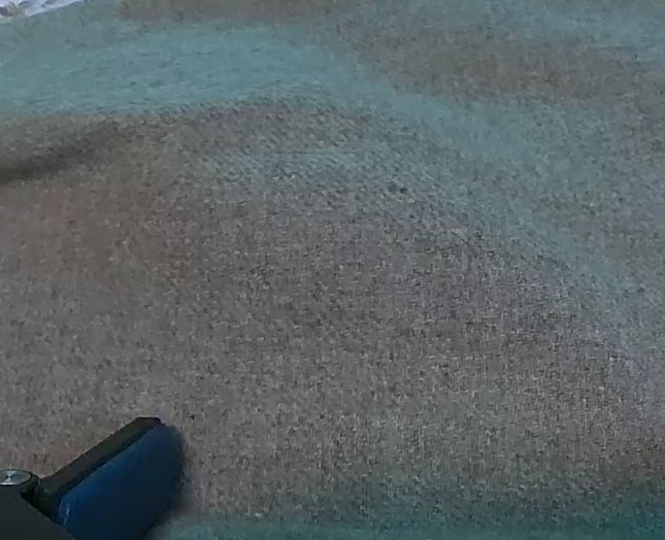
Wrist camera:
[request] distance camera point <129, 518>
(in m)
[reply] ~0.117 meters
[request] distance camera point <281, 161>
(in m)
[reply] ~0.180 meters
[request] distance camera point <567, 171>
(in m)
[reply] ~0.174 meters
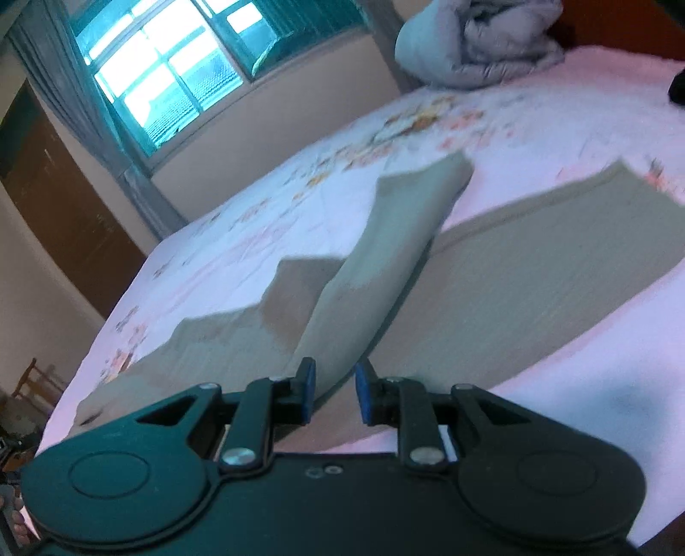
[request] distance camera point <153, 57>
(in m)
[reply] ~1.294 meters
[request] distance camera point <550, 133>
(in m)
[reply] ~0.337 meters
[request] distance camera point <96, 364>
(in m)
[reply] ~0.663 meters
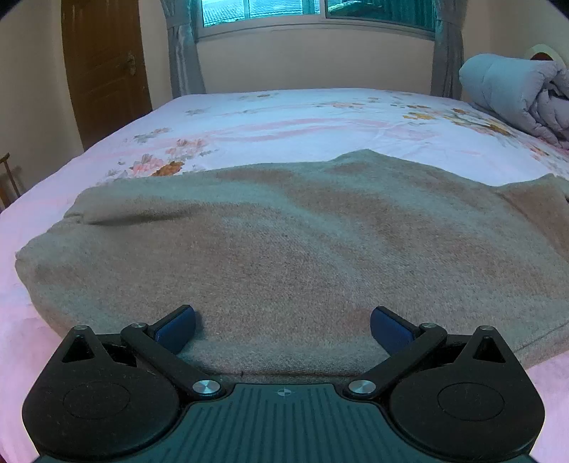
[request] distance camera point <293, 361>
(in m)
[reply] ~0.113 meters
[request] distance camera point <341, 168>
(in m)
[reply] ~0.242 meters
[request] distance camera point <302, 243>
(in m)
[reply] ~0.174 meters
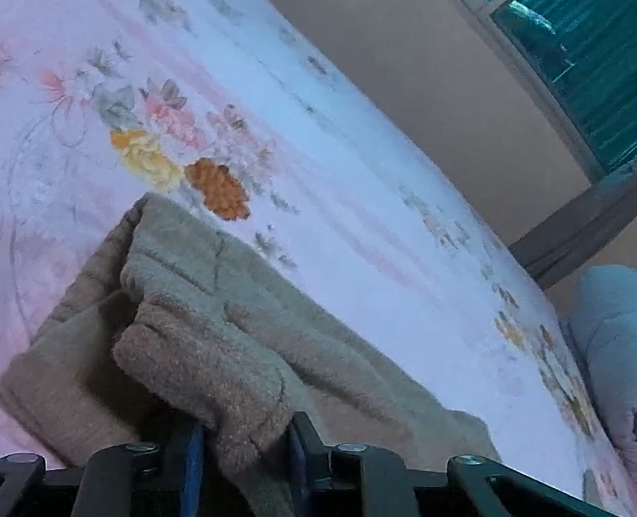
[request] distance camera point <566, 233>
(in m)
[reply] ~1.834 meters
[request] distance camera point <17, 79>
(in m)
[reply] ~0.245 meters
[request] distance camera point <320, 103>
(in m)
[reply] ~0.785 meters
